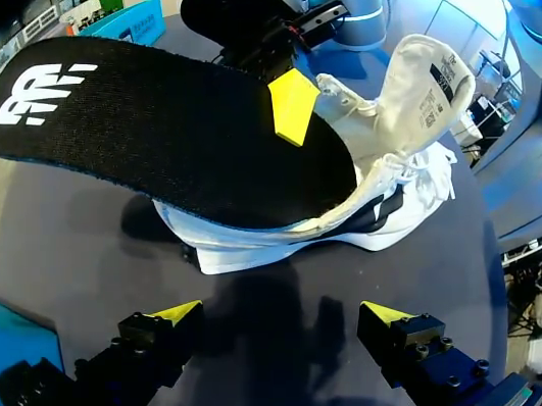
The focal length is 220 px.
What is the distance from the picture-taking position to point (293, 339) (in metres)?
0.150

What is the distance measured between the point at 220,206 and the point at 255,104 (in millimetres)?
53

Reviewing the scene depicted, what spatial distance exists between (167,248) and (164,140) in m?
0.138

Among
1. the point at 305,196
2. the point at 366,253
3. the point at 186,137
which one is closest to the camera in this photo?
the point at 186,137

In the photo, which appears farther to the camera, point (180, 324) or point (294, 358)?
point (294, 358)

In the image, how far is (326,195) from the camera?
0.391ft

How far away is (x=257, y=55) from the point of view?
13.4cm

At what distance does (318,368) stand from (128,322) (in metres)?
0.154

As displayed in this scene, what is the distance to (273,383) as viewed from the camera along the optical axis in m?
0.131

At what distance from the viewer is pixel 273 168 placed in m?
0.100

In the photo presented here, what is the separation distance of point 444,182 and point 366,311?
150 mm

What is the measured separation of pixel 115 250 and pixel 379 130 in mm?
260

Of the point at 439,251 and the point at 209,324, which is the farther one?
the point at 439,251

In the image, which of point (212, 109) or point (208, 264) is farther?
point (208, 264)

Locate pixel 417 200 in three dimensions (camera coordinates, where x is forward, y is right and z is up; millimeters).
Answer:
(157, 128, 5)

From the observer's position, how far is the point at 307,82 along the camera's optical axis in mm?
108

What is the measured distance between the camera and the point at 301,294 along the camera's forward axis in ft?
0.552

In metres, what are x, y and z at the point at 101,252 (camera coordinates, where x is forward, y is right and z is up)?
(0.169, -0.178, -0.046)

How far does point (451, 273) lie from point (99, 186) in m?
0.439

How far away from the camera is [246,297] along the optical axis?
16.5cm

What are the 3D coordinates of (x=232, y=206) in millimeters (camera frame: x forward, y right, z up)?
(85, -15, -1)

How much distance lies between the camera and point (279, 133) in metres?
0.103

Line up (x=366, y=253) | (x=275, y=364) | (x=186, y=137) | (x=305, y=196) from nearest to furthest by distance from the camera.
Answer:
(x=186, y=137) → (x=305, y=196) → (x=275, y=364) → (x=366, y=253)
